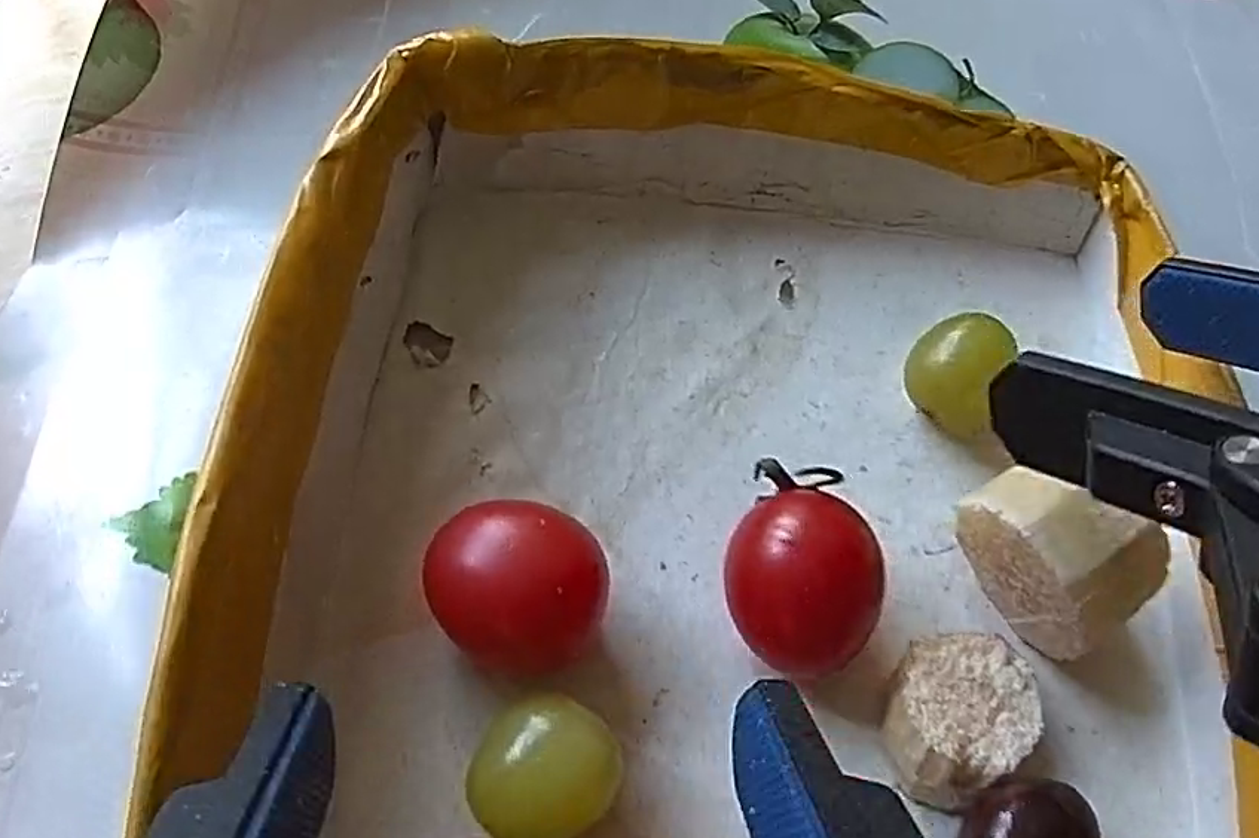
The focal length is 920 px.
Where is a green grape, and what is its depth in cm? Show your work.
Pixel: (547, 768)
Edges: (480, 740), (606, 810)
Span in the image = √((606 − 480)² + (810 − 740)²) = 144 px
Real span ≈ 2.2 cm
Depth = focal length × real span ÷ span in the image = 920 × 2.2 ÷ 144 = 14.1 cm
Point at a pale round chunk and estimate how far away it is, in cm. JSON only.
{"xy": [960, 722], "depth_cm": 13.6}
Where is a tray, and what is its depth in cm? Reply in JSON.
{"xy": [680, 266], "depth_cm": 19.9}
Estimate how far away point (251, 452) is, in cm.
13.3
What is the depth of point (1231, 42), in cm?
23.3
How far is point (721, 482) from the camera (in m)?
0.175
